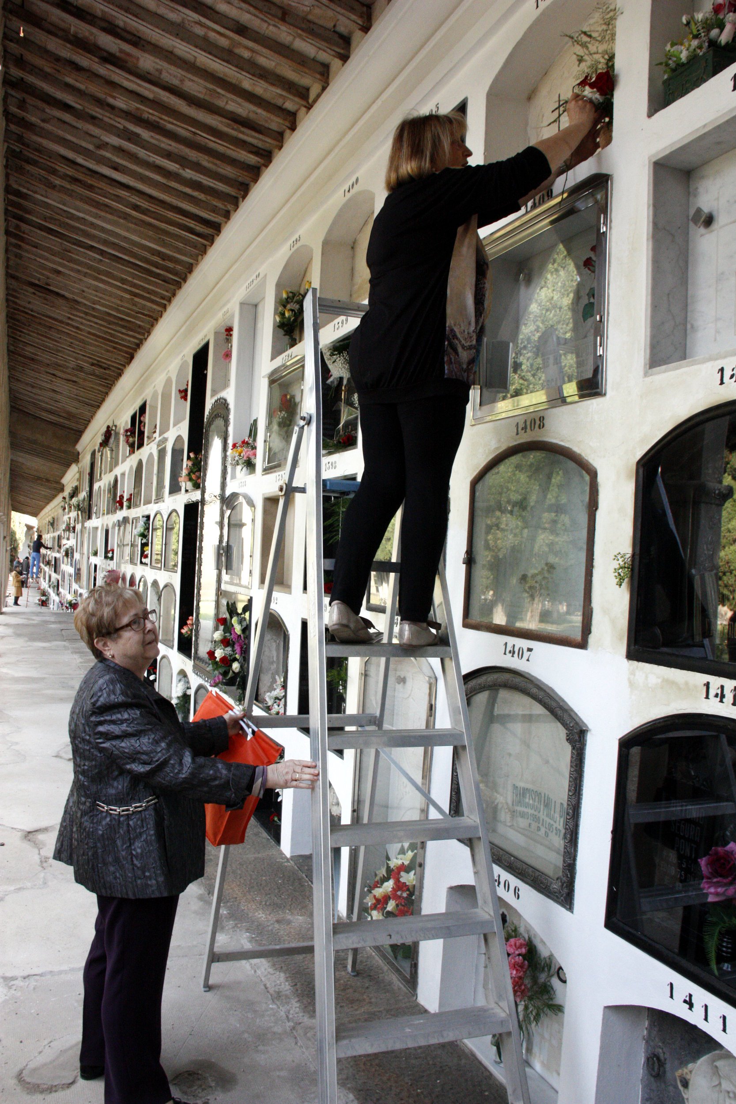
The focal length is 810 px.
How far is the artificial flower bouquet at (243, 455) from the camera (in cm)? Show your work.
Edge pixels: (248, 437), (248, 473)
Physical size ~ 22.1 cm
Size in the image = 473 - 437 = 36 px
Depth = focal length * physical size / size in the image = 810 * 22.1 / 36 = 497.2 cm
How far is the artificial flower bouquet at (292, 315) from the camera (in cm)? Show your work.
Edge pixels: (306, 282), (292, 346)
Physical size ~ 35.3 cm
Size in the image = sqrt((306 - 292)**2 + (346 - 282)**2) = 66 px
Depth = focal length * physical size / size in the image = 810 * 35.3 / 66 = 433.2 cm
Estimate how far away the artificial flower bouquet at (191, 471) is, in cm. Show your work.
Edge pixels: (191, 451), (189, 490)
Physical size ~ 28.9 cm
Size in the image = sqrt((191 - 189)**2 + (490 - 451)**2) = 39 px
Depth = focal length * physical size / size in the image = 810 * 28.9 / 39 = 600.2 cm
